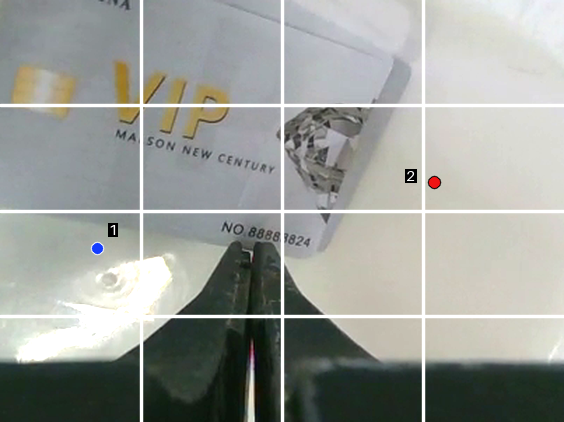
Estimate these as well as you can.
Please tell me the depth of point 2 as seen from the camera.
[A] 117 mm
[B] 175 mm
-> B
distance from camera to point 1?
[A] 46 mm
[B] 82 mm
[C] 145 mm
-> C
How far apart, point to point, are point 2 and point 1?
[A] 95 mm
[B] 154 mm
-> A
